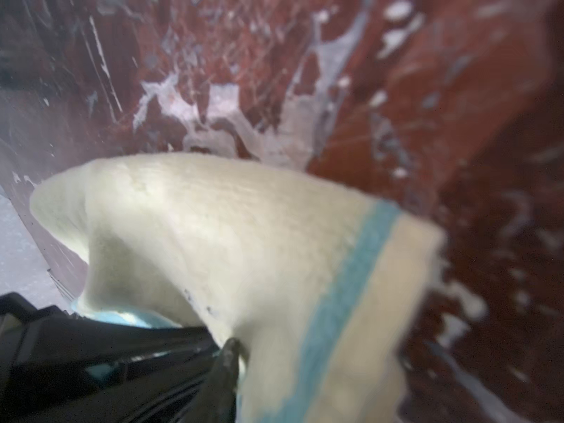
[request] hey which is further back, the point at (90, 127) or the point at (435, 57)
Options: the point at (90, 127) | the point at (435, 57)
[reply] the point at (90, 127)
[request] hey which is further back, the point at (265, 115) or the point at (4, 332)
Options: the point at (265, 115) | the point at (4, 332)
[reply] the point at (4, 332)
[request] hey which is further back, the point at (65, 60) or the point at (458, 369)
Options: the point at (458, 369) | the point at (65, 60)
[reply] the point at (65, 60)
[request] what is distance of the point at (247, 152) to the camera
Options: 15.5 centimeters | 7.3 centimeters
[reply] 7.3 centimeters
